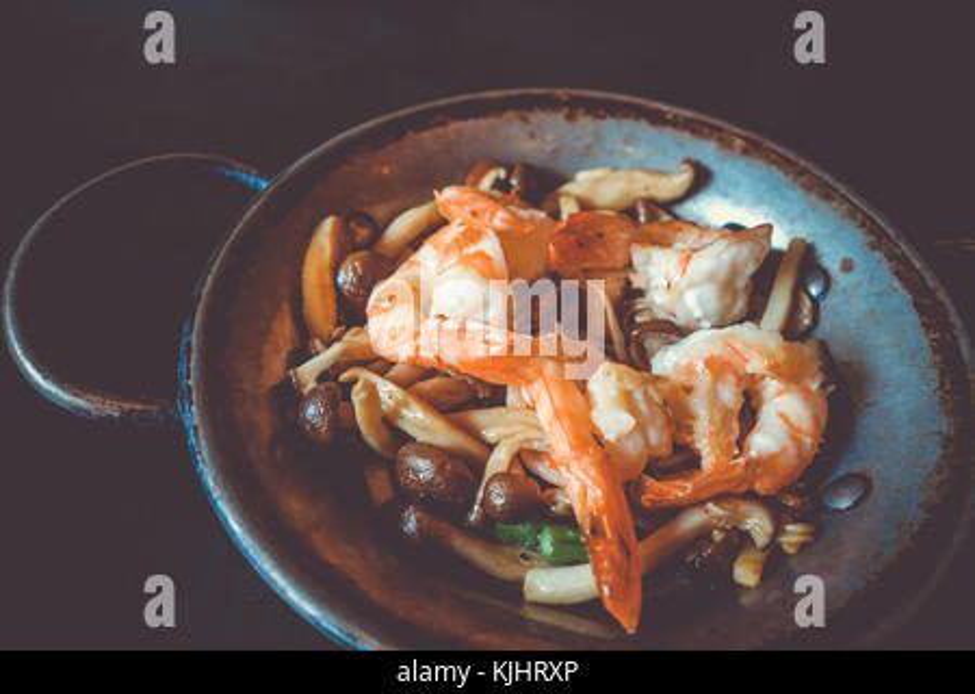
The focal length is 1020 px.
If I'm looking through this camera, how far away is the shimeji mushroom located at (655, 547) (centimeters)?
Estimated at 22.8 centimeters.
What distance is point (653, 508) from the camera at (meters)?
0.232 meters, roughly.
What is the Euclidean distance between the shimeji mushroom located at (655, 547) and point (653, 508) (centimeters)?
That's roughly 0.9 centimeters.
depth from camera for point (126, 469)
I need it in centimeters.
The camera is 27.7 centimeters from point (126, 469).
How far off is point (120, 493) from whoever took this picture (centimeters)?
Its depth is about 27.3 centimeters.
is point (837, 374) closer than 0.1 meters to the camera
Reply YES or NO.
NO
